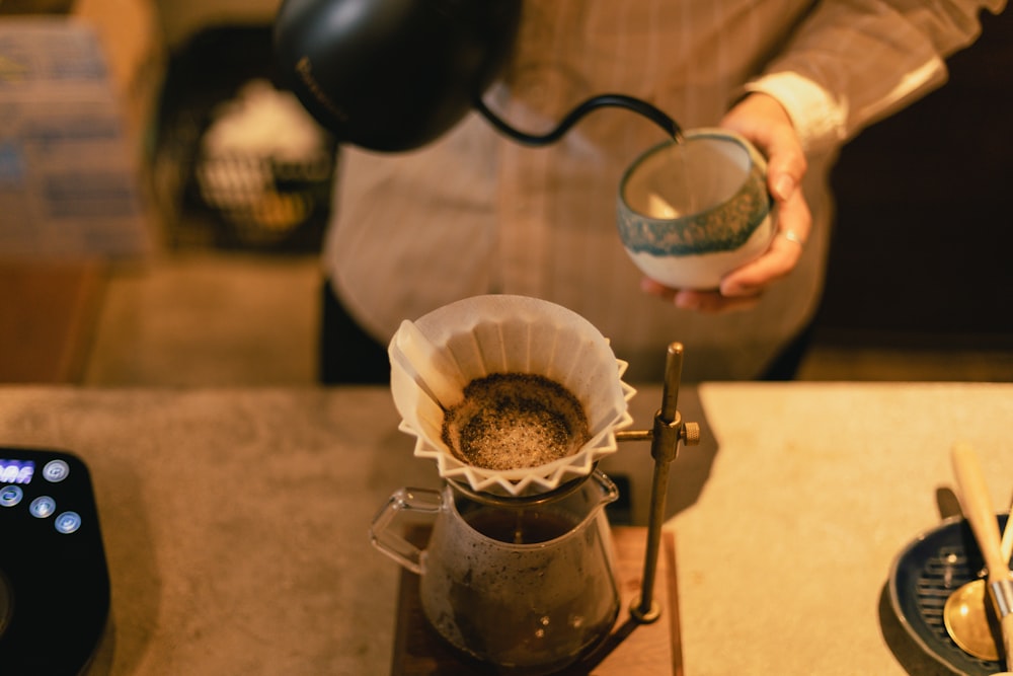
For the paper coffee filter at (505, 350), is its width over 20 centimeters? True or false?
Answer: false
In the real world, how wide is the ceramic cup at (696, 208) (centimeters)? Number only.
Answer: 9
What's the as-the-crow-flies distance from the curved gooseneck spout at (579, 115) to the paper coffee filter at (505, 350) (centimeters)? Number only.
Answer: 20
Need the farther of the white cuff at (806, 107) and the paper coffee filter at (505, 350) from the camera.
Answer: white cuff
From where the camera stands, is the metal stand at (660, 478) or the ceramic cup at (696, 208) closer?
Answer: metal stand
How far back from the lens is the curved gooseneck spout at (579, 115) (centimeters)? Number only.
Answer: 90
